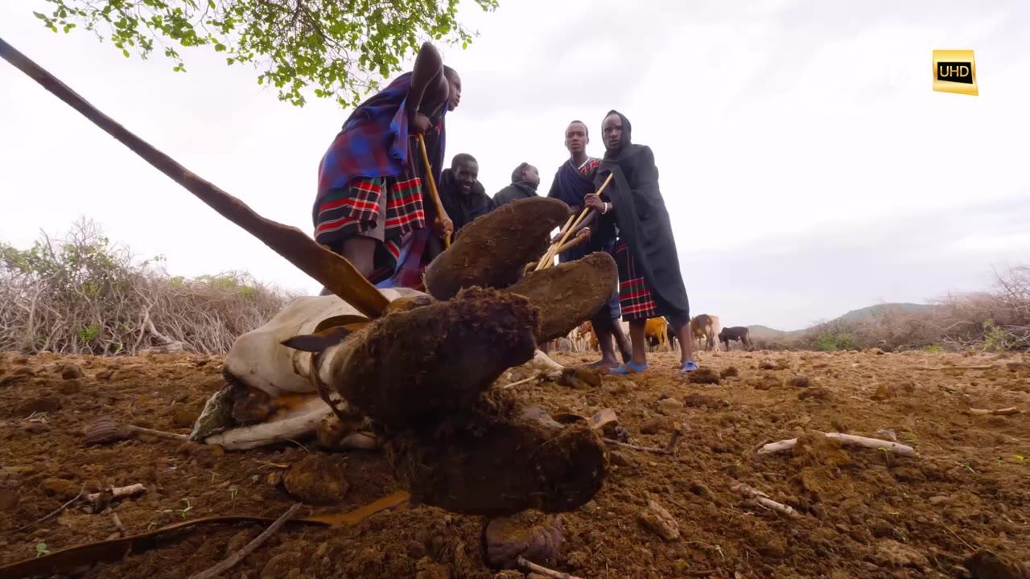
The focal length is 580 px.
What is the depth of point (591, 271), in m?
1.594
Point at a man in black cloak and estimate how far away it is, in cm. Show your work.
Position in the image: (642, 242)
Edge pixels: (613, 110), (681, 370)
Apparent size = √((681 − 613)² + (370 − 110)²) = 269 px
True size ≈ 195.9 cm
Distance from the camera = focal length × true size ÷ apparent size = 580 × 195.9 ÷ 269 = 422.4 cm
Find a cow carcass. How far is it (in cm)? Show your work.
Position in the image: (427, 378)
Edge pixels: (212, 396), (558, 366)
Apparent size = √((558 − 212)² + (396 − 366)²) = 347 px
True size ≈ 73.7 cm
Distance from the camera = focal length × true size ÷ apparent size = 580 × 73.7 ÷ 347 = 123.2 cm
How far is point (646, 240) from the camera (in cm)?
420.7
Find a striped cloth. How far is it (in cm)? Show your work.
Position in the image: (368, 215)
Edge pixels: (315, 226), (425, 210)
Apparent size = √((425 − 315)² + (226 − 210)²) = 111 px
True size ≈ 54.6 cm
Distance from the camera = focal length × true size ÷ apparent size = 580 × 54.6 ÷ 111 = 285.3 cm
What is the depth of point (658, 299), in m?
4.143
